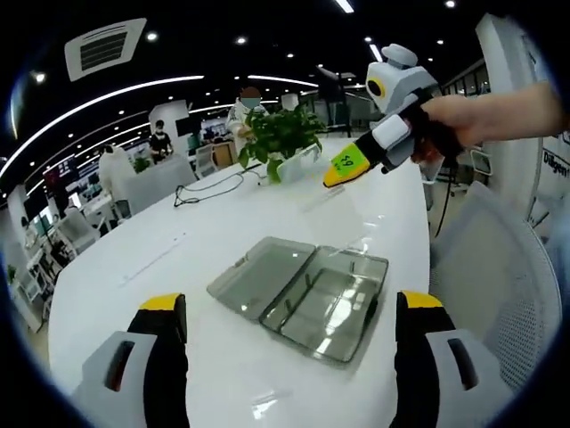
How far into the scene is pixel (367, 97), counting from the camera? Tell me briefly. Close to 4.28 m.
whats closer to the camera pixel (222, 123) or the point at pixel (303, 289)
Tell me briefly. The point at pixel (303, 289) is nearer the lens.
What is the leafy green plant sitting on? The plant is on the white table, toward its far side.
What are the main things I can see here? White table, clear grey case, green plant, black cable, hand-held gripper, chairs, people
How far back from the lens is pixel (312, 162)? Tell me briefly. It's about 0.97 m away.
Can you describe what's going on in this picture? A wide-angle view shows a white table in a busy open office with a dark ceiling and bright strip lights. An open, see-through grey case lies on the table near a leafy plant, while a hand on the right holds a gripper device with a yellow tip. A few people are in the background.
